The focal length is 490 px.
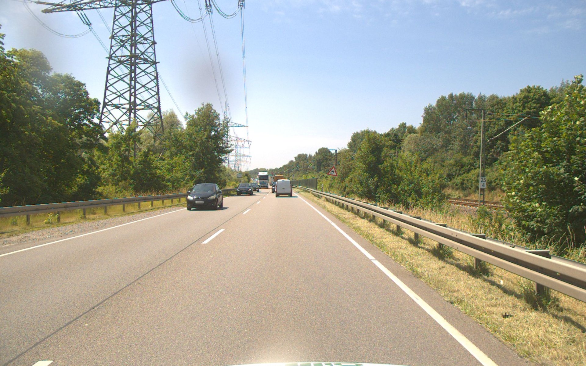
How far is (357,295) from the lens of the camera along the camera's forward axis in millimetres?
6516

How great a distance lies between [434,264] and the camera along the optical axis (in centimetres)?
870

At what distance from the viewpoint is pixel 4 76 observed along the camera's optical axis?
1047 inches

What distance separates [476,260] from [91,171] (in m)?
30.9

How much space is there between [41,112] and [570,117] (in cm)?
2500

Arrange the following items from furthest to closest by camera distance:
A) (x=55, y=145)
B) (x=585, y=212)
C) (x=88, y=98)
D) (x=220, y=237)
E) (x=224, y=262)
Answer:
(x=88, y=98)
(x=55, y=145)
(x=220, y=237)
(x=585, y=212)
(x=224, y=262)

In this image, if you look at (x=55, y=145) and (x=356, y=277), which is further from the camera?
(x=55, y=145)

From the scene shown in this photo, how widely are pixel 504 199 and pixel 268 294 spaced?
8.43 meters

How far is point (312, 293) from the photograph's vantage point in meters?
6.67

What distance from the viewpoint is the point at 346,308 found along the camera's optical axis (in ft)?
19.0

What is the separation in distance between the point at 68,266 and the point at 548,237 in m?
11.0

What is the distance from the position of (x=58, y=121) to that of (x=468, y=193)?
200ft

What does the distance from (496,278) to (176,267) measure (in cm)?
525

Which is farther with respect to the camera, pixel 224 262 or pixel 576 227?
pixel 576 227

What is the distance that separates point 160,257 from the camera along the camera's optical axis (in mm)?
9866

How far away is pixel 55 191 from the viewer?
28.5 meters

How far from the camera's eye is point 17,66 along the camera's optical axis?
89.3ft

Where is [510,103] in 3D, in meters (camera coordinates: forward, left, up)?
(77.64, -33.54, 11.48)

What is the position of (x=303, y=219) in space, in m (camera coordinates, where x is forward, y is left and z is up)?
(19.53, -0.22, -1.50)

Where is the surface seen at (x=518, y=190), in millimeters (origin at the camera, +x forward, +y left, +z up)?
(13001, -5815, -254)

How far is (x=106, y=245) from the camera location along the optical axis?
39.2 ft

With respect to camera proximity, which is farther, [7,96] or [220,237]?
[7,96]

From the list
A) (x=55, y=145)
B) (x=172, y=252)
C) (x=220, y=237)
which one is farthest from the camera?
(x=55, y=145)
